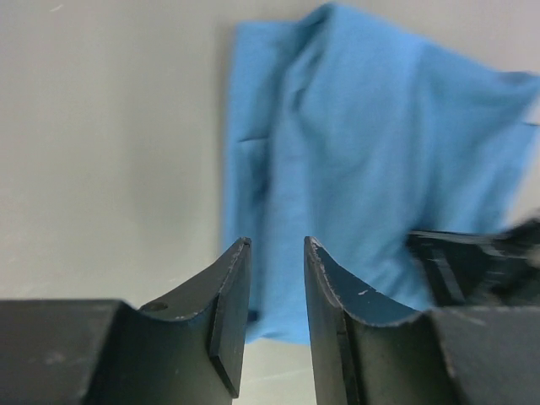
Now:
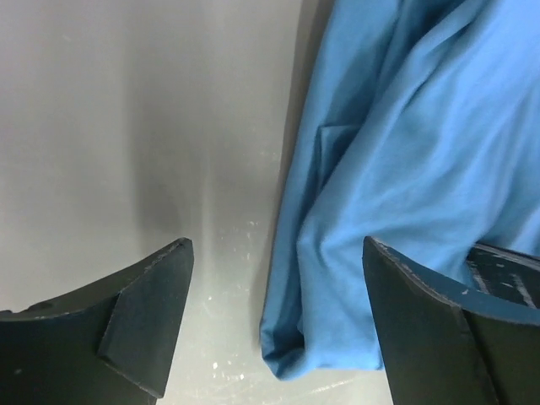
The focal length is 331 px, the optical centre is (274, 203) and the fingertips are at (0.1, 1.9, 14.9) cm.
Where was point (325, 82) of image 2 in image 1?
[234, 111]
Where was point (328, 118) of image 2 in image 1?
[242, 135]
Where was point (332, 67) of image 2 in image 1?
[237, 101]
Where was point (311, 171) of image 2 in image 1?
[237, 176]
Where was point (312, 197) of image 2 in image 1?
[246, 201]
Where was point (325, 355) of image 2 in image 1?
[279, 326]
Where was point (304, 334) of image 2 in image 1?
[258, 308]
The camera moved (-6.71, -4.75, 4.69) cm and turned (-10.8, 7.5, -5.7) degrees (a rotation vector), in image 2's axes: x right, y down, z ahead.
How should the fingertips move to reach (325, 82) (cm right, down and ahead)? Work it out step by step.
In image 1: (234, 111)
Lens distortion: small
Without the rotation = (234, 111) rotated by (10.8, -7.5, 5.7) degrees = (198, 30)
Shift in x = 198 - 325 = -127 px
Pixels from centre = 198 - 274 = -76 px
Depth = (focal length * move right - pixels from centre * move ahead) / shift = (331 * (-6.71) - (-76) * 4.69) / (-127) = (-2221.01 - (-356.44)) / (-127) = -1864.57 / (-127) = 14.7 cm
Right of the camera = (x - centre x) * depth / focal length = (325 - 274) * 14.7 / 331 = 2.3 cm
Down from the camera = (y - centre y) * depth / focal length = (82 - 203) * 14.7 / 331 = -5.4 cm
Offset = (right, down, depth) - fingertips = (2.3, -5.4, 14.7) - (0.1, 1.9, 14.9) = (2.2, -7.3, -0.2) cm
Would the fingertips close on that exact spot? no
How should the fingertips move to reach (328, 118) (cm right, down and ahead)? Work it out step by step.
In image 1: (242, 135)
Lens distortion: small
Without the rotation = (242, 135) rotated by (10.8, -7.5, 5.7) degrees = (205, 59)
Shift in x = 205 - 328 = -123 px
Pixels from centre = 205 - 274 = -69 px
Depth = (focal length * move right - pixels from centre * move ahead) / shift = (331 * (-6.71) - (-69) * 4.69) / (-123) = (-2221.01 - (-323.61)) / (-123) = -1897.4 / (-123) = 15.4 cm
Right of the camera = (x - centre x) * depth / focal length = (328 - 274) * 15.4 / 331 = 2.5 cm
Down from the camera = (y - centre y) * depth / focal length = (118 - 203) * 15.4 / 331 = -4.0 cm
Offset = (right, down, depth) - fingertips = (2.5, -4.0, 15.4) - (0.1, 1.9, 14.9) = (2.4, -5.9, 0.5) cm
Would the fingertips close on that exact spot? no
